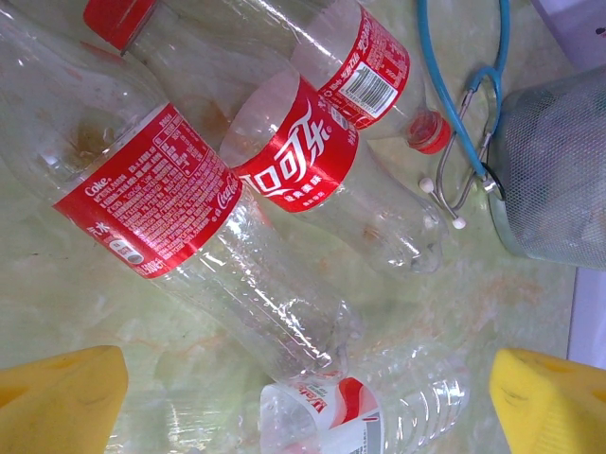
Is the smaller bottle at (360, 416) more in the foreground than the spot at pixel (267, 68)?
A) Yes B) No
B) No
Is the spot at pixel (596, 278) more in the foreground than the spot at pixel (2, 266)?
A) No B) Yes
A) No
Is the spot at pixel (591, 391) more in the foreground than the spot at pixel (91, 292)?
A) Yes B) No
A) Yes
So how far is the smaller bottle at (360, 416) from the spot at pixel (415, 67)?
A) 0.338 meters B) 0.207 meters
B) 0.207 meters
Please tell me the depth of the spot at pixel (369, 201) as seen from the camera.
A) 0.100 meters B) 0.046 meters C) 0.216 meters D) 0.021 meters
C) 0.216 meters
